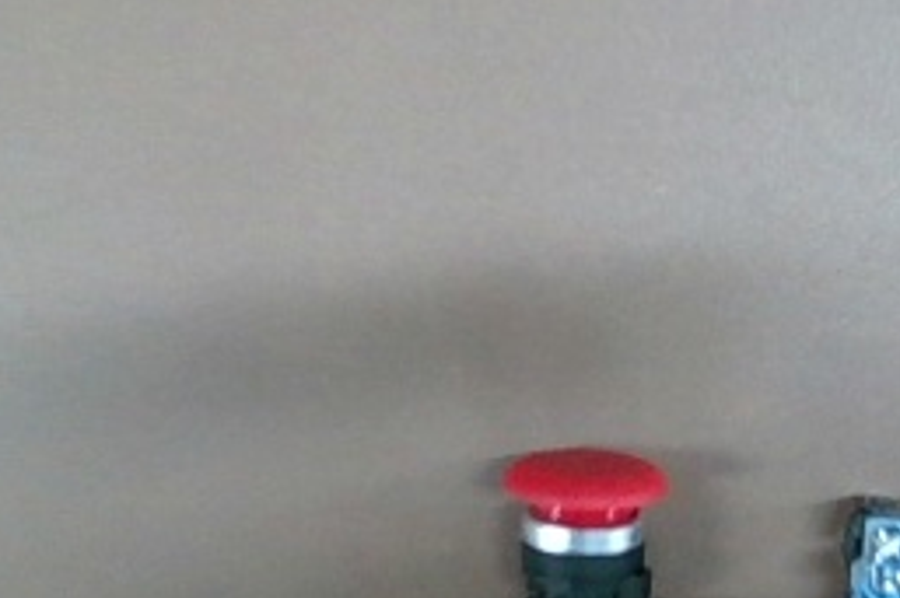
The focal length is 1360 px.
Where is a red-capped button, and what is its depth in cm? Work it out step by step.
Pixel: (576, 484)
Opposite edges: (506, 487), (667, 487)
Span in pixels = 667 - 506 = 161 px
True span ≈ 3.7 cm
Depth = focal length × true span / span in pixels = 1360 × 3.7 / 161 = 31.3 cm
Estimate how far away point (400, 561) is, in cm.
34.0
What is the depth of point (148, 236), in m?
0.334
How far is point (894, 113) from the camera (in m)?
0.321
